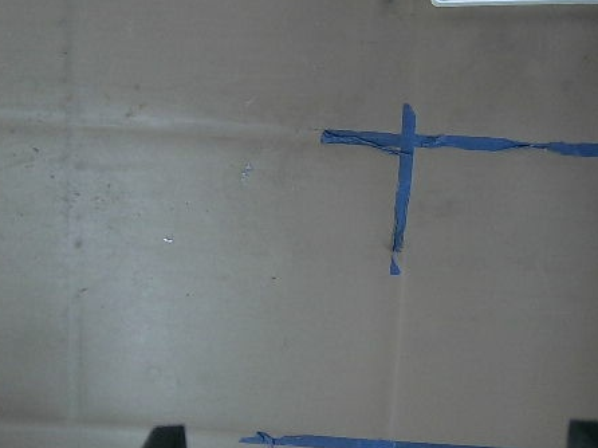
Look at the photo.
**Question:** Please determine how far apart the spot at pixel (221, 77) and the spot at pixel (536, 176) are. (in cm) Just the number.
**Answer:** 24.3

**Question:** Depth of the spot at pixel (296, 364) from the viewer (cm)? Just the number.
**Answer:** 48.9

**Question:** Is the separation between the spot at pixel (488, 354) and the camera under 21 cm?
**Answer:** no

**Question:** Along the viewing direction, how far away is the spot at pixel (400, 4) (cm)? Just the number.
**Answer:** 44.2

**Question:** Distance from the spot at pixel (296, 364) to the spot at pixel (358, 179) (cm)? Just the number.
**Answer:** 15.2

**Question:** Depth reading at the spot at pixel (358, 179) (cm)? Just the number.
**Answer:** 46.3

